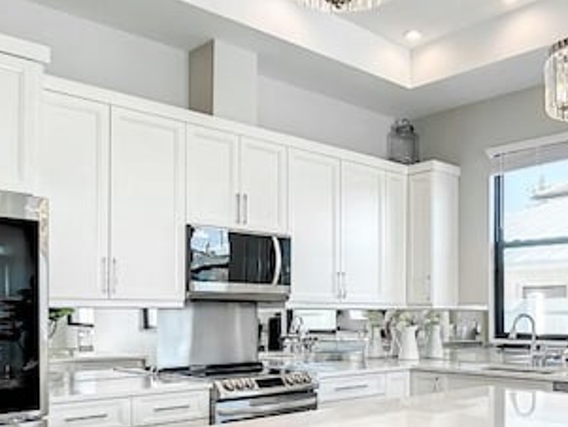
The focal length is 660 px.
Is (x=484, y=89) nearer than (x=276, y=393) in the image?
No

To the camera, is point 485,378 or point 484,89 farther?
point 484,89

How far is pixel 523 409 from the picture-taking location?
2225mm

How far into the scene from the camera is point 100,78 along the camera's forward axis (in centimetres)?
422

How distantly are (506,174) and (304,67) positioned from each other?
1.75 meters

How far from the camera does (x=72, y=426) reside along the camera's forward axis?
3.05m

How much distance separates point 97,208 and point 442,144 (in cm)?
303

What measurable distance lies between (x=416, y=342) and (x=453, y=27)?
236cm

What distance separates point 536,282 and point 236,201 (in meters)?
2.32

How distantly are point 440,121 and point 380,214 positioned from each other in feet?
3.70

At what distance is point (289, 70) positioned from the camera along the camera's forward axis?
4.89 metres

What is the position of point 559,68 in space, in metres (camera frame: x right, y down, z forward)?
(1.08, -0.56, 2.56)

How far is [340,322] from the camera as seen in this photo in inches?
198

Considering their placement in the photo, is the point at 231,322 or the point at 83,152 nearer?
the point at 83,152

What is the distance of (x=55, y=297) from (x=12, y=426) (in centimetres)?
80

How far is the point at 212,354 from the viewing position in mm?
4247

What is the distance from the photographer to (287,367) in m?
4.19

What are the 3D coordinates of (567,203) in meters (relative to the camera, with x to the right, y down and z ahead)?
(2.07, -0.08, 4.67)

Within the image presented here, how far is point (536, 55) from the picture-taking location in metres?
4.30

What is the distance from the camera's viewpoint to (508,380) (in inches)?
159

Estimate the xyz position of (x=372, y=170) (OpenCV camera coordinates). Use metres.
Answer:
(0.69, -0.31, 5.07)
